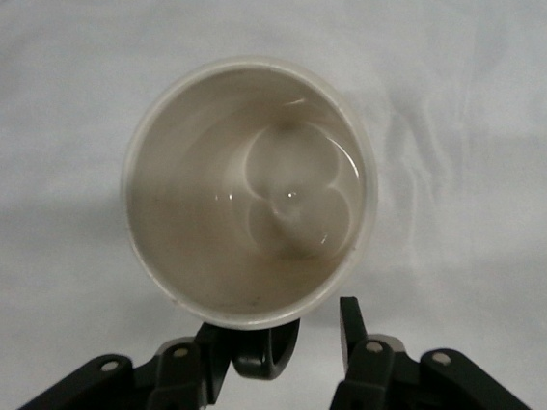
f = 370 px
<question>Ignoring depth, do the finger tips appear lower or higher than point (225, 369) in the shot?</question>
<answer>Higher</answer>
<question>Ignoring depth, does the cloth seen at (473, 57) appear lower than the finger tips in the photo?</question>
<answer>Nope</answer>
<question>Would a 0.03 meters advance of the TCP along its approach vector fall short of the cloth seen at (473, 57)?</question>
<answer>Yep</answer>
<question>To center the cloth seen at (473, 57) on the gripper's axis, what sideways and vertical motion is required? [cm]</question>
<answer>right: 9.8 / up: 12.1</answer>
